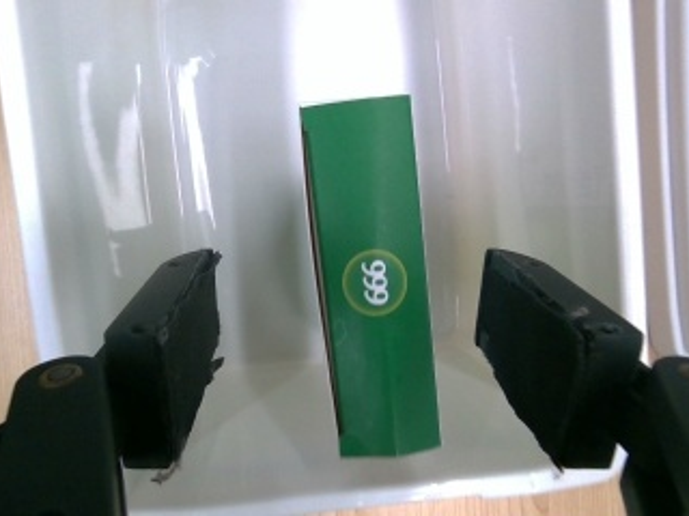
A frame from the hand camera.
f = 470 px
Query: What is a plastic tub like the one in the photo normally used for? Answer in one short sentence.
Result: It is used for holding or storing things.
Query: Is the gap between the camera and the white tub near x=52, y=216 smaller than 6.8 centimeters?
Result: no
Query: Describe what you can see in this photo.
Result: A long, narrow green box with a round printed mark lies inside a shiny white plastic tub. Black gripper fingers reach in from the left and right sides. A light wood-coloured surface shows around the edges of the tub.
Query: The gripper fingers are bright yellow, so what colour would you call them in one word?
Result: Black
